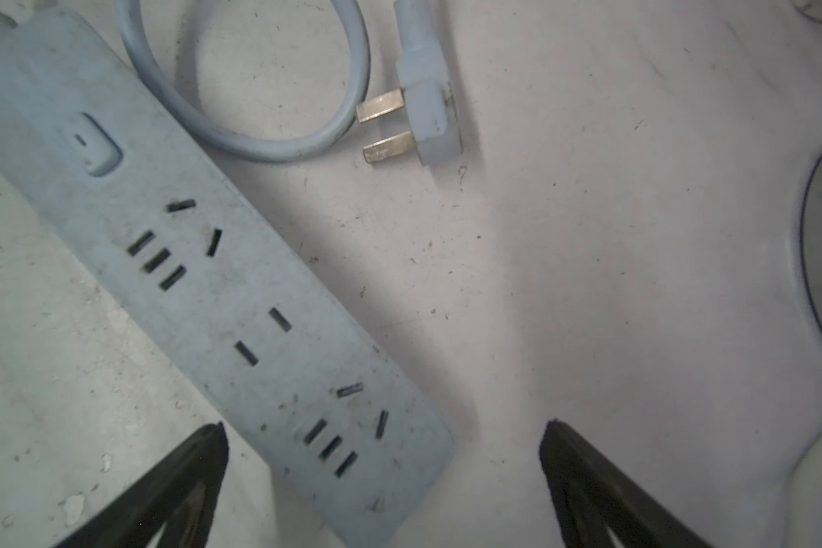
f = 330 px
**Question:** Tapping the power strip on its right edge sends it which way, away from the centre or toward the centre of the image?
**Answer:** away from the centre

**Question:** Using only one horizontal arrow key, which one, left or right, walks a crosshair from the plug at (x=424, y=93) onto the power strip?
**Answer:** left

